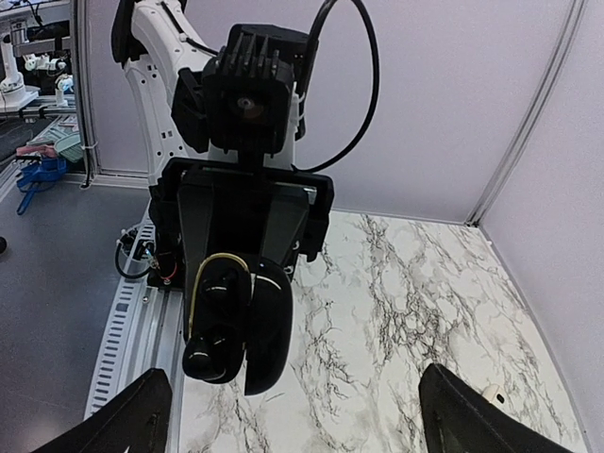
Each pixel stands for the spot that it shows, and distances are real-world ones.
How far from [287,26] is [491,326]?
0.690 m

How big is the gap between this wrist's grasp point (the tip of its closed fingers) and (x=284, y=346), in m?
0.018

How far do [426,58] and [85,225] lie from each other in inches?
29.55

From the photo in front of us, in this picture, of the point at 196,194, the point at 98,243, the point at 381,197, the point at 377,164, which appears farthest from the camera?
the point at 381,197

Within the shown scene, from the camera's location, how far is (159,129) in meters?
0.416

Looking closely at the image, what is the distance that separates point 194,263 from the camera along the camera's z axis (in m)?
0.142

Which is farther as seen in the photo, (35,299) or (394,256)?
(394,256)

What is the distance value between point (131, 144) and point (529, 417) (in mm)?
959

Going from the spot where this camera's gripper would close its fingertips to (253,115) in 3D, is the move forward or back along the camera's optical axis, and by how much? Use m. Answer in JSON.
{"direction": "forward", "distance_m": 0.036}

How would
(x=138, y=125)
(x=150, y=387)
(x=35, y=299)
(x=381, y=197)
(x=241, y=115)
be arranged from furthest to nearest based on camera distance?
1. (x=381, y=197)
2. (x=138, y=125)
3. (x=35, y=299)
4. (x=241, y=115)
5. (x=150, y=387)

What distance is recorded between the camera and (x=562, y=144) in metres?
0.560

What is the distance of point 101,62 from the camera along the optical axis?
51.3 cm

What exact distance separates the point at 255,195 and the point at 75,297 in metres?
0.436

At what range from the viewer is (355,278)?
58.1 cm

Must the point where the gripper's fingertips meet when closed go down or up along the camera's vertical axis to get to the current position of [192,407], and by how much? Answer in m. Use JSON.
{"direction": "down", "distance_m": 0.179}

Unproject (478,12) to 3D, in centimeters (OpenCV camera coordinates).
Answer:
(37.6, -43.2, 49.2)

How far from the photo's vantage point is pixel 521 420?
390 mm

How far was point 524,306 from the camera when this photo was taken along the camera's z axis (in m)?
0.601

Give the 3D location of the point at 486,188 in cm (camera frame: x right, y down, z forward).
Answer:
(54.0, -10.2, 80.1)

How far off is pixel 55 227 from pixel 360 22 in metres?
0.698

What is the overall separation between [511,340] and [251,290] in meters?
0.644

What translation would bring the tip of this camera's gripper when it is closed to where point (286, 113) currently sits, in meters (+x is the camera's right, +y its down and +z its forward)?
(-0.004, -0.097, 0.033)

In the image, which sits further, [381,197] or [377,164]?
[381,197]

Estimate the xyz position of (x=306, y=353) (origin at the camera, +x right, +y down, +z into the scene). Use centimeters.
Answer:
(1.8, 18.7, 44.8)

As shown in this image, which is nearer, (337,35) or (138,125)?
(337,35)

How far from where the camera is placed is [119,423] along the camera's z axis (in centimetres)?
6.2

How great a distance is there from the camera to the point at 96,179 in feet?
2.117
